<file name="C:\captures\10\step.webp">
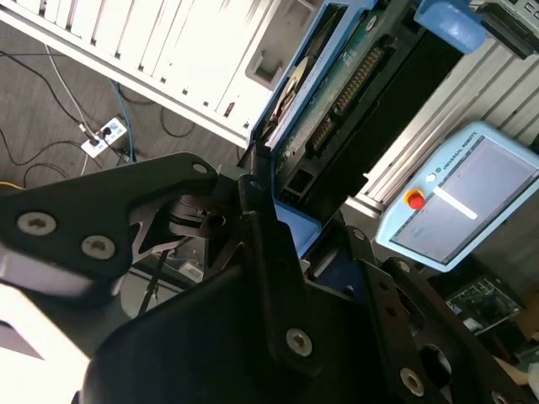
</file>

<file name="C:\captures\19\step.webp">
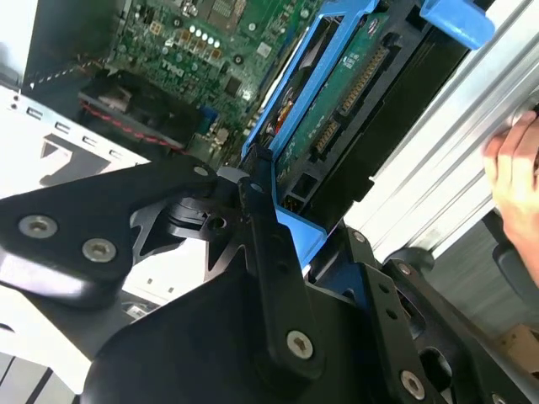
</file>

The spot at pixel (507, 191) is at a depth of 42 cm.
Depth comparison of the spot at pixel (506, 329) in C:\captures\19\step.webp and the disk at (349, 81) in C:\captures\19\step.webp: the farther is the spot at pixel (506, 329) in C:\captures\19\step.webp.
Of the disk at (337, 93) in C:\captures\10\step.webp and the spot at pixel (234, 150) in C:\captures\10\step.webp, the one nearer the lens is the disk at (337, 93) in C:\captures\10\step.webp.
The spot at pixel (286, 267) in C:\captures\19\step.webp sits 8 cm from the camera.
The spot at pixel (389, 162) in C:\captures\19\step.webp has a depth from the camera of 45 cm.
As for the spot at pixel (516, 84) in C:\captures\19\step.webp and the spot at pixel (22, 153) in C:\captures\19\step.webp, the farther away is the spot at pixel (22, 153) in C:\captures\19\step.webp.
